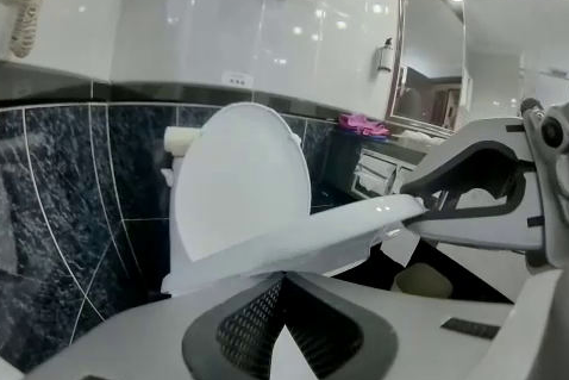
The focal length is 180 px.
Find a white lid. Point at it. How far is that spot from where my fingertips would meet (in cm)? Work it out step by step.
Where the fingertips would meet: at (297, 263), depth: about 11.0 cm
White lid: at (242, 184), depth: about 43.5 cm
Forward = object depth - fingertip depth = 43.5 - 11.0 = 32.5 cm
Right of the fingertips: about -11.3 cm
Down from the fingertips: about -4.4 cm
Total distance = sqrt(forward^2 + right^2 + down^2) = sqrt(32.5^2 + (-11.3)^2 + (-4.4)^2) = 34.7 cm
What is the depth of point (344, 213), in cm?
9.7
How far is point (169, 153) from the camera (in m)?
0.52
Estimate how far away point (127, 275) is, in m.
0.49
